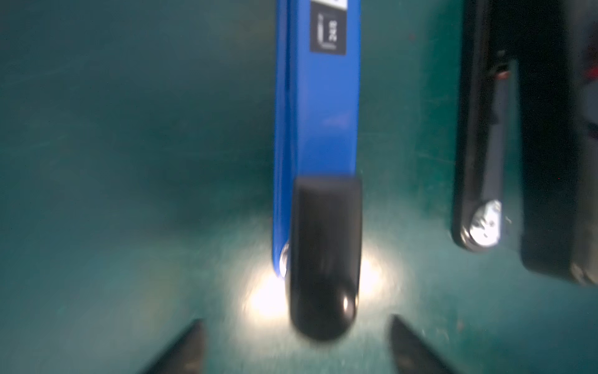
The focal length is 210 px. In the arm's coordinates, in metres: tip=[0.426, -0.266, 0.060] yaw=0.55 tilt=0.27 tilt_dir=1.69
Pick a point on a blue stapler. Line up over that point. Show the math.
Blue stapler: pixel (316, 222)
Where the gripper would land: (285, 268)
Error right in the image ≈ 0.008 m
Error up in the image ≈ 0.047 m
Image right, in the arm's axes = (cos(yaw), sin(yaw)) = (cos(0.55), sin(0.55)) = (0.853, 0.523)
Image up, in the arm's axes = (-sin(yaw), cos(yaw)) = (-0.523, 0.853)
Move = error right * image right + error up * image up = 0.008 * (0.853, 0.523) + 0.047 * (-0.523, 0.853) = (-0.018, 0.044) m
New position = tip + move = (0.426, -0.266) + (-0.018, 0.044) = (0.408, -0.222) m
Length of the move = sqrt((-0.018)^2 + 0.044^2) = 0.048 m
Already lined up (within 0.02 m)? 0.048 >= 0.02, so no
